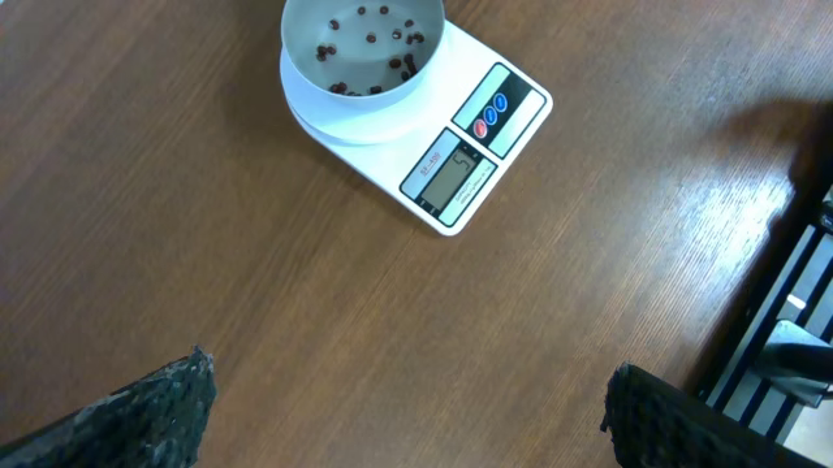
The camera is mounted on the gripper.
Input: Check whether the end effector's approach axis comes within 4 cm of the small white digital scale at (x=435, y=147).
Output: yes
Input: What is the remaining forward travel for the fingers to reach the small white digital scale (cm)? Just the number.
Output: 27.9
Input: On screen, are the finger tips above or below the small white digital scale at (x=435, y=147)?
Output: below
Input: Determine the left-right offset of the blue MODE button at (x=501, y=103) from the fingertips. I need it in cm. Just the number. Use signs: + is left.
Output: -7.2
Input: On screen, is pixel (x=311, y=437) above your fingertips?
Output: no
